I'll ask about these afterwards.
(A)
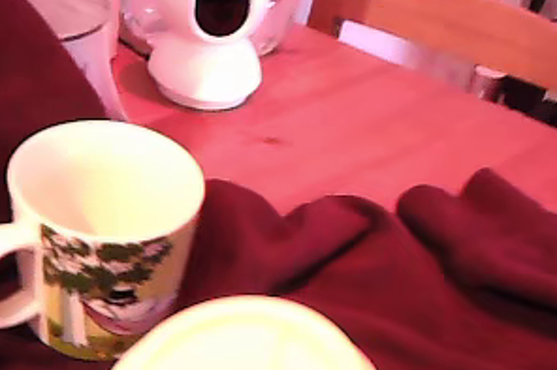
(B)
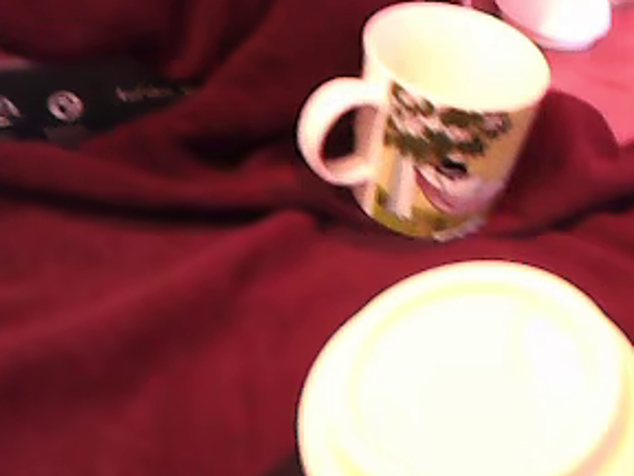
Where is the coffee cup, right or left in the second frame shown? right
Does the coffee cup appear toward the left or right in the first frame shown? left
